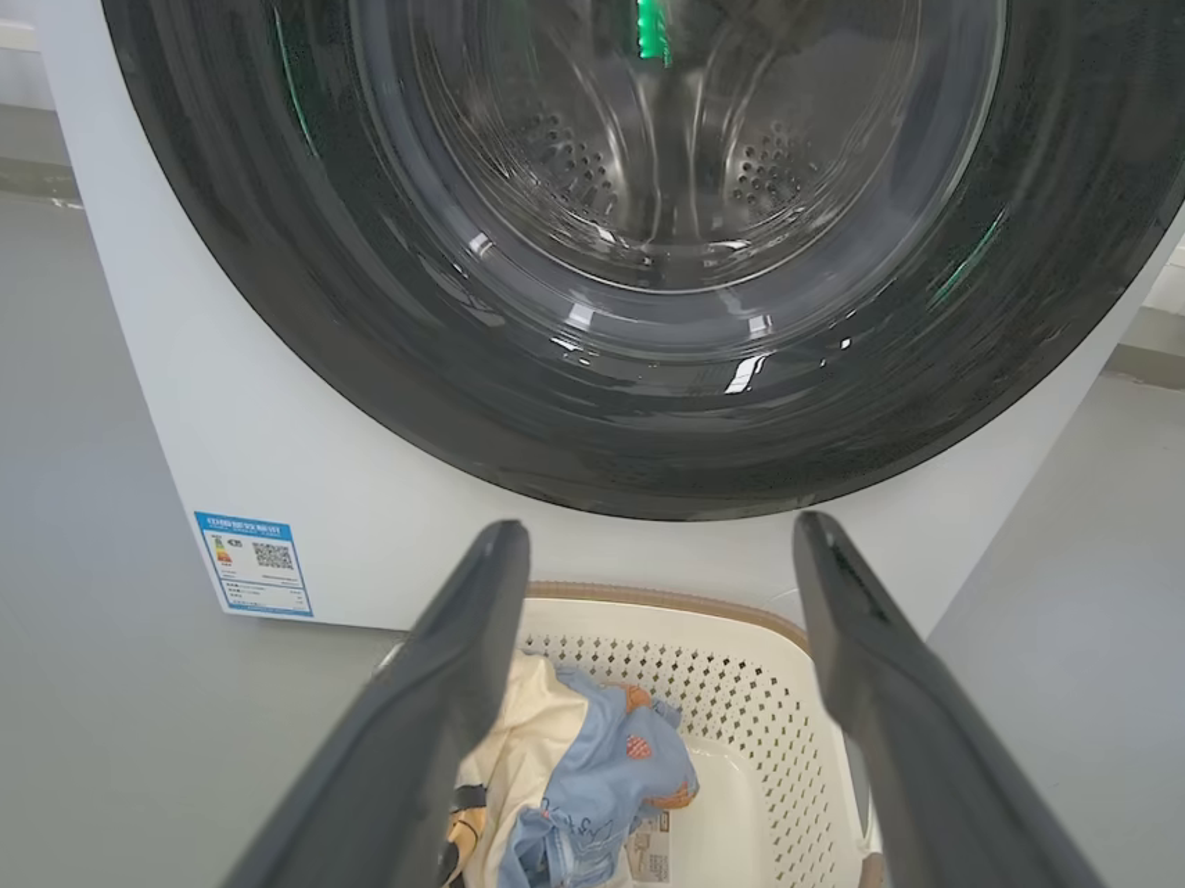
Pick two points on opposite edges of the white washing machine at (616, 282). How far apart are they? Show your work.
Actual size: about 53.0 cm
Edge pixels: (110, 282), (1144, 282)
Size in pixels = 1144 - 110 = 1034 px
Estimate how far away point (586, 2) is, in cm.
33.1
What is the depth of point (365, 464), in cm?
44.1
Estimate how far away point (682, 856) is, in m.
0.464
